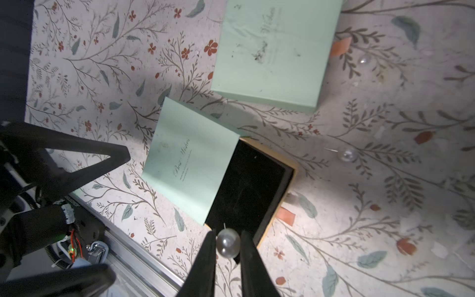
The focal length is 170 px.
Before grasping the drawer seen at column 249, row 190, should you move the gripper right?
=> yes
Depth of the held earring seen at column 227, row 244 from the viewer? Use mm.
=> 84 millimeters
Which way, and how far, should the hand shift sideways to be centered on the sleeve seen at column 190, row 159? Use mm.
=> 41 millimeters left
What's the image-vertical offset of the sleeve seen at column 190, row 159 from the gripper's line in the wrist camera? Use mm.
=> 3 millimeters up
Could you work out how far sideways the hand must move to line up with the held earring seen at column 227, row 244? Use mm.
=> 2 millimeters left
The sleeve seen at column 190, row 159: how far in front of the fingers, along the direction the hand points? Use mm.
=> 80 millimeters
